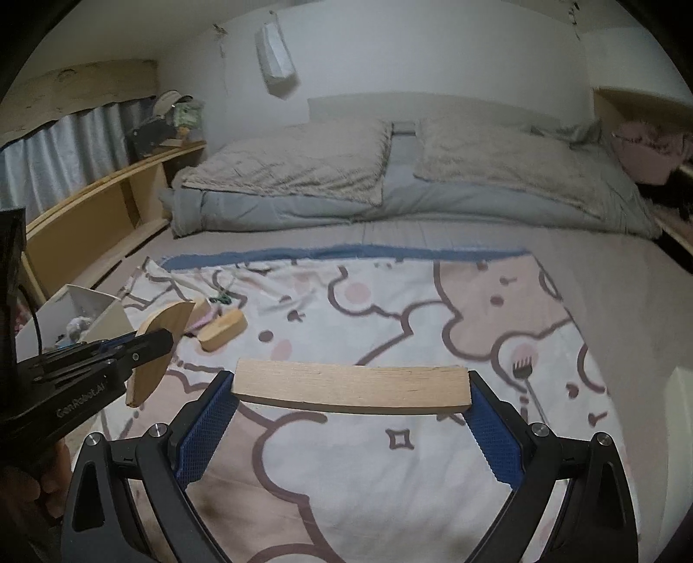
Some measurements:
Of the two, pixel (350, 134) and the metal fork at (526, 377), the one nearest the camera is the metal fork at (526, 377).
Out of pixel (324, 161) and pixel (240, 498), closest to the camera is pixel (240, 498).
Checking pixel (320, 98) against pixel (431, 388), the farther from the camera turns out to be pixel (320, 98).
